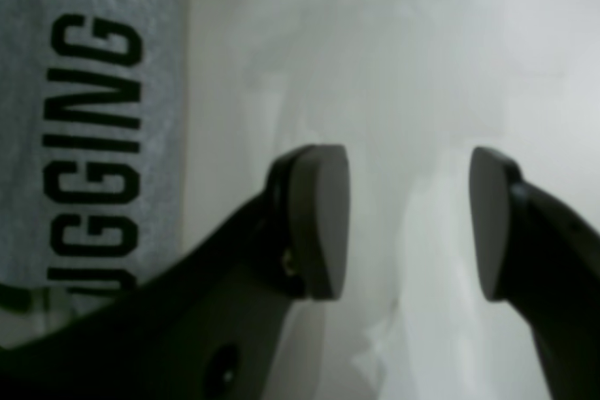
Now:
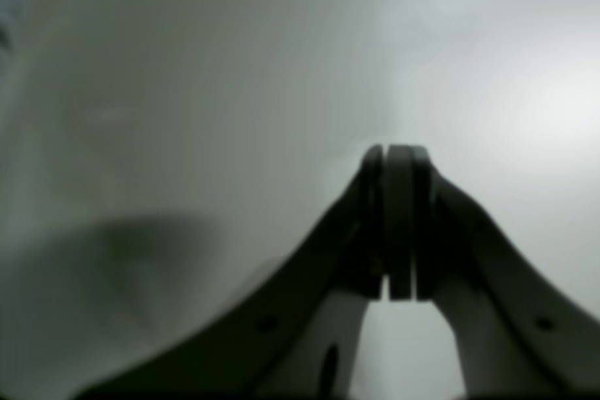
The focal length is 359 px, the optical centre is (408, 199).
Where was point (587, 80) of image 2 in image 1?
[553, 85]
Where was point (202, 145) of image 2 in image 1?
[210, 208]
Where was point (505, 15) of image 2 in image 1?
[441, 51]
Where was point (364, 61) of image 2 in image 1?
[314, 125]
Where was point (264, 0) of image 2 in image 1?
[238, 101]
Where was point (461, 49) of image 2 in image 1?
[400, 93]
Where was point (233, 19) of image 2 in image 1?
[220, 119]
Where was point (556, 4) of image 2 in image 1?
[498, 24]
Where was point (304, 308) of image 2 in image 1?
on the gripper
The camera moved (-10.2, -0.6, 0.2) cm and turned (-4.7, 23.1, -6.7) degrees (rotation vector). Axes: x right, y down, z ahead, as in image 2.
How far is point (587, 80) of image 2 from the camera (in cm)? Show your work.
In image 1: (553, 85)
Lens distortion: small
Corrected for the turn = (553, 85) rotated by (4.7, -23.1, 6.7) degrees = (416, 71)
Disparity in x = 416 - 587 = -171 px
Pixels from centre = 416 - 408 = 8 px
Depth = (focal length · move right - pixels from centre · move ahead) / disparity = (359 · (-10.2) - 8 · 0.2) / (-171) = (-3661.8 - 1.6) / (-171) = -3663.4 / (-171) = 21.4 cm
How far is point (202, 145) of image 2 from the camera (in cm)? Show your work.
In image 1: (210, 208)
Lens distortion: small
Corrected for the turn = (210, 208) rotated by (4.7, -23.1, 6.7) degrees = (-50, 132)
Disparity in x = -50 - 202 = -252 px
Pixels from centre = -50 - 408 = -458 px
Depth = (focal length · move right - pixels from centre · move ahead) / disparity = (359 · (-10.2) - (-458) · 0.2) / (-252) = (-3661.8 - (-91.6)) / (-252) = -3570.2 / (-252) = 14.2 cm
